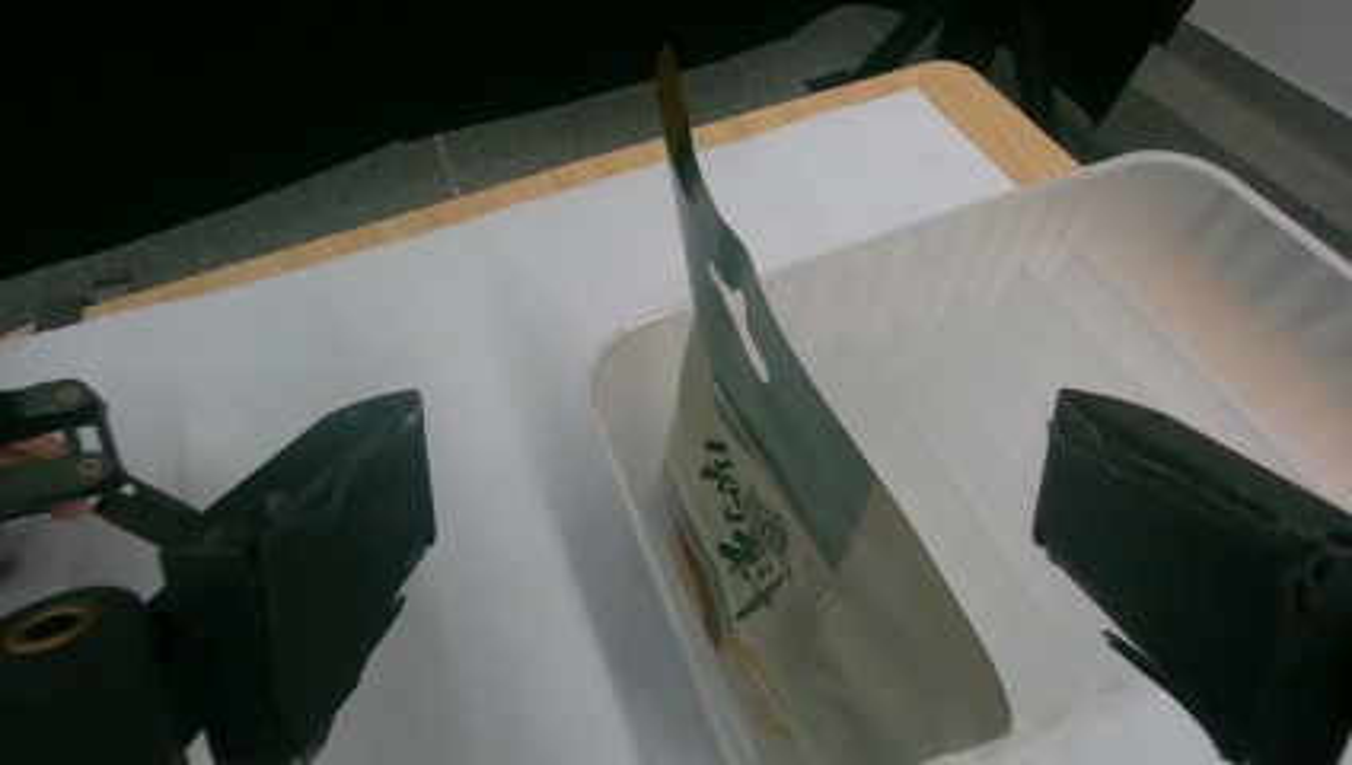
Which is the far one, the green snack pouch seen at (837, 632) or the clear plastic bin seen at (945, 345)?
clear plastic bin

